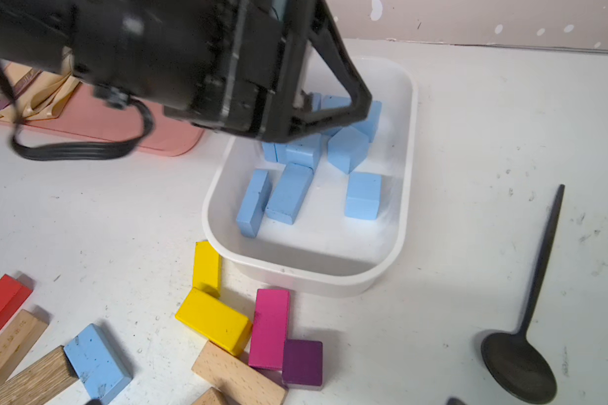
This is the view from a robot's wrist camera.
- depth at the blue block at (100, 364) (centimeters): 27.6
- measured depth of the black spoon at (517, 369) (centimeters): 23.8
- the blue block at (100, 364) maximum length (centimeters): 6.3
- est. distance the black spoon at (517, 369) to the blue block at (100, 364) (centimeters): 32.1
